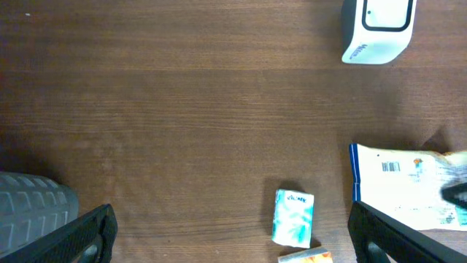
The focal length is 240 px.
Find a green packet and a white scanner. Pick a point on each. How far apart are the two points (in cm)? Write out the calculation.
Green packet: pixel (292, 221), depth ≈ 34.0 cm
White scanner: pixel (376, 19), depth ≈ 35.4 cm
Gap across the image ≈ 32.6 cm
Depth gap = 35.4 - 34.0 = 1.4 cm
Straight-line distance = sqrt(gap across the image^2 + depth gap^2) = sqrt(32.6^2 + 1.4^2) = 32.6 cm
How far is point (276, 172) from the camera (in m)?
0.381
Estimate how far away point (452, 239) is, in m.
0.366
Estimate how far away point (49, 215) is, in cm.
28.2
